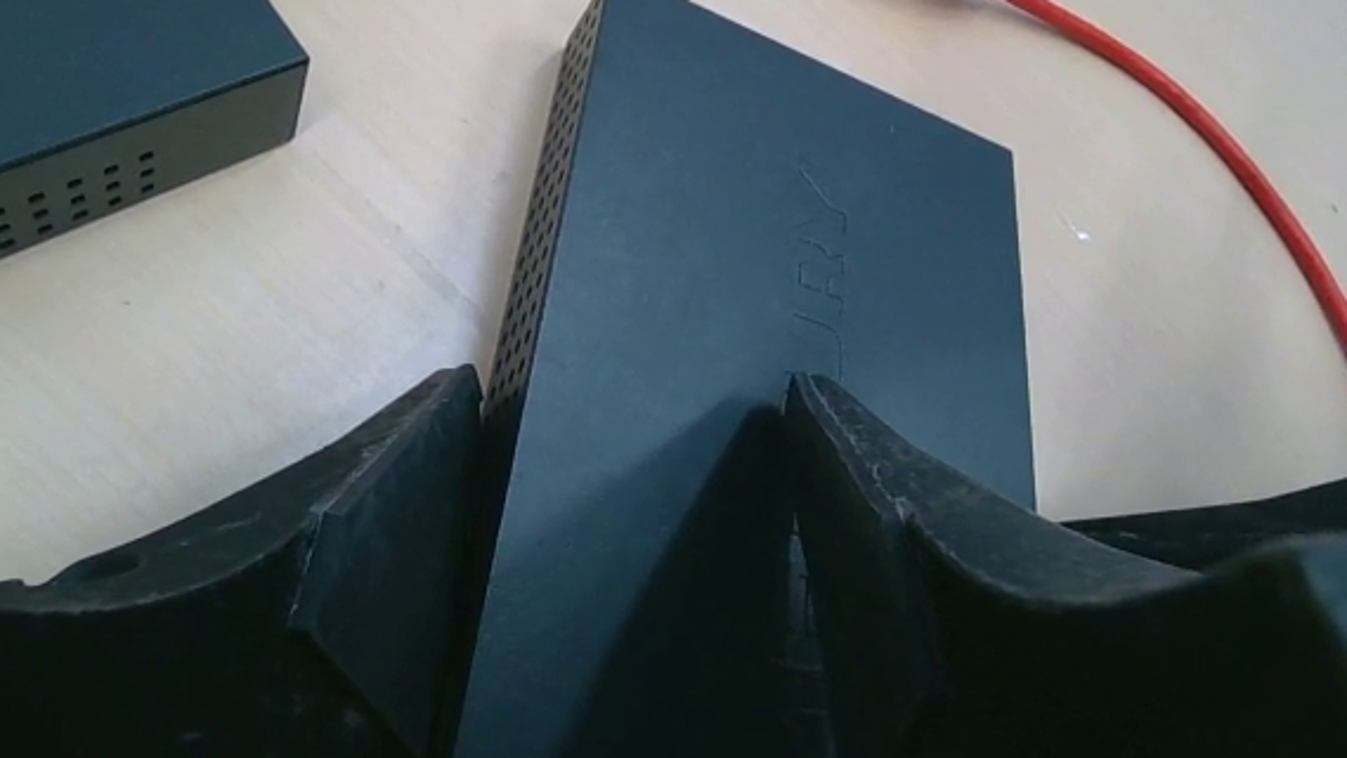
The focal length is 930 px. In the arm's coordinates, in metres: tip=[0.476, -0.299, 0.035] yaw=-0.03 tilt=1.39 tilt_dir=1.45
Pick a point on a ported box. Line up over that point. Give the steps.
Ported box: at (102, 60)
Where the gripper would land: (636, 387)
Gap right in the image ≈ -0.083 m
Gap up in the image ≈ 0.031 m
Image right, in the arm's axes = (cos(yaw), sin(yaw)) = (cos(-0.03), sin(-0.03)) = (1.000, -0.030)
Image up, in the arm's axes = (-sin(yaw), cos(yaw)) = (0.030, 1.000)
Move = gap right × image right + gap up × image up = -0.083 × (1.000, -0.030) + 0.031 × (0.030, 1.000) = (-0.082, 0.033) m
Target = tip + move = (0.476, -0.299) + (-0.082, 0.033) = (0.394, -0.266) m
Distance to move = √((-0.082)² + 0.033²) = 0.088 m
Lined up before the move (within 0.02 m)? 0.088 ≥ 0.02, so no
